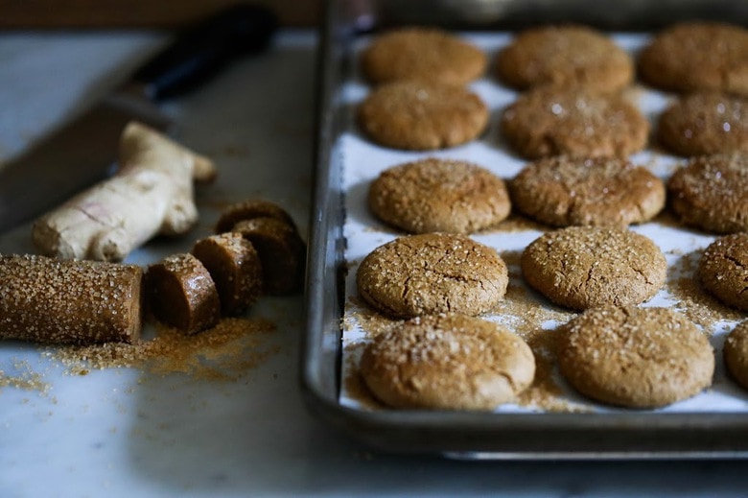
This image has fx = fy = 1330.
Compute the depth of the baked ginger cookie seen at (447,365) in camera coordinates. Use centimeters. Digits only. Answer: 56.1
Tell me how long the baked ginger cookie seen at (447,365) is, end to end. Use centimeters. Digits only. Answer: 7.3
